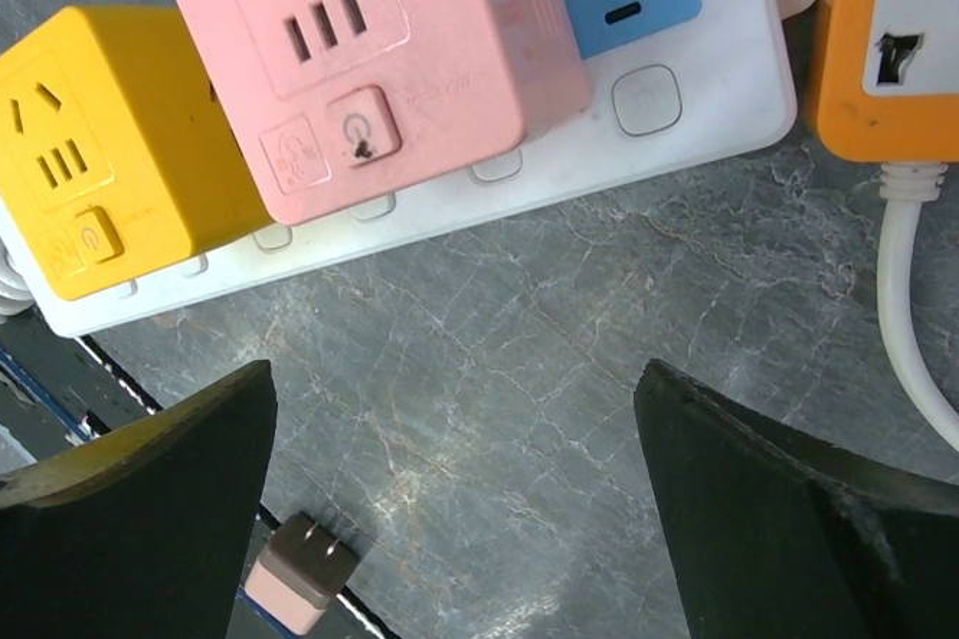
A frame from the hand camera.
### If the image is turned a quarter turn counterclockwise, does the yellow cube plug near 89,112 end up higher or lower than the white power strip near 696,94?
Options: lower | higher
lower

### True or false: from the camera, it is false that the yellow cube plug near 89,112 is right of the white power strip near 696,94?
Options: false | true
true

